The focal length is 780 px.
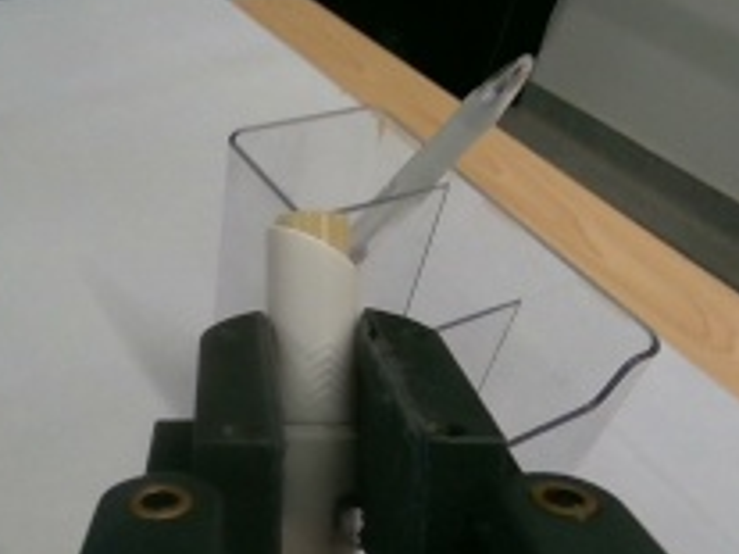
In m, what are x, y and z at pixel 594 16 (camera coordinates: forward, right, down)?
(1.807, 0.471, -0.557)

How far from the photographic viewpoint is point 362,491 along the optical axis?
0.295 feet

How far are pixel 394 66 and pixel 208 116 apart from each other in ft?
0.616

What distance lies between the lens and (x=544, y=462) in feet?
0.693

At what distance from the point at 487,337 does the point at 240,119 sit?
0.869ft

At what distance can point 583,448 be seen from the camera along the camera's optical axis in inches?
8.68

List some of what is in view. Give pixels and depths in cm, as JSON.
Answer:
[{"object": "thin flat strip", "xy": [455, 130], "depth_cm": 24.2}, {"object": "white tube-shaped stick", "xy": [312, 373], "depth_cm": 8.9}]

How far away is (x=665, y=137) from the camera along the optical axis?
5.776ft

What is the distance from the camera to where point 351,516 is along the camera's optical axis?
0.091 metres

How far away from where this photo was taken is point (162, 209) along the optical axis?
37.8 cm

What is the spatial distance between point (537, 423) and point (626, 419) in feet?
0.337

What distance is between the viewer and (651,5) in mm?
1705

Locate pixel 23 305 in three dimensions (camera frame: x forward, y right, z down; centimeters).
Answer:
(30.7, -14.4, 1.1)

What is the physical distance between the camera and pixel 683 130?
1.725 meters

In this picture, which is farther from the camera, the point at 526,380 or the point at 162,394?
the point at 162,394

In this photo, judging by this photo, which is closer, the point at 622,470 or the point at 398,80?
the point at 622,470

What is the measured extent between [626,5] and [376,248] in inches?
65.35

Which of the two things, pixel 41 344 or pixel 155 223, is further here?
pixel 155 223
